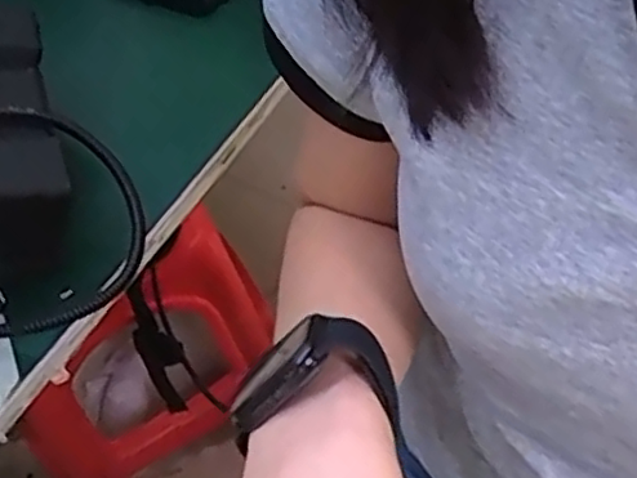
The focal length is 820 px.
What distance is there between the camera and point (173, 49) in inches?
24.19

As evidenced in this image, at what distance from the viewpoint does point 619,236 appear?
253mm

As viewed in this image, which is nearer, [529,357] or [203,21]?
[529,357]

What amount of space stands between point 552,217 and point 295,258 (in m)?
0.176

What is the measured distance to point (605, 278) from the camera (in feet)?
0.860

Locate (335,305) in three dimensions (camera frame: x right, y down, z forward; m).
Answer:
(0.008, 0.030, 0.372)

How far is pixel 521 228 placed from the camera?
277 mm

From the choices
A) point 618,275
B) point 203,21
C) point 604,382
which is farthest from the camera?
point 203,21

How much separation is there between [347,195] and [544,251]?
134 millimetres

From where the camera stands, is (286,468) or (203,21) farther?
(203,21)

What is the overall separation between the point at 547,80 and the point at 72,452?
1.021 metres

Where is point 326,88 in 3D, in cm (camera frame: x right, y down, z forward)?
(0.4, -6.3, 34.3)

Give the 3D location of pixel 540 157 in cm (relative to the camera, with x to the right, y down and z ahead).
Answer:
(7.0, -2.6, 25.9)

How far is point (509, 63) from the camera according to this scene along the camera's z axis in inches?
10.01

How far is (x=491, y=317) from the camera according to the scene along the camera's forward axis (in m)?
0.300

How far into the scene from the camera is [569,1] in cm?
22.6

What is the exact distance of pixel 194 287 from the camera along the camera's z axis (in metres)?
0.914

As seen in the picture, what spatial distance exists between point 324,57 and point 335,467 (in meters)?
0.163

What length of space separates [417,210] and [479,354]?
6.2cm

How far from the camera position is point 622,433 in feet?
1.006

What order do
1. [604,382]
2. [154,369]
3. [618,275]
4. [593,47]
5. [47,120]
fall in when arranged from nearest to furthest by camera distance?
[593,47]
[618,275]
[604,382]
[47,120]
[154,369]

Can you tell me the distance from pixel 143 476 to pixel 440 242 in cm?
88.6
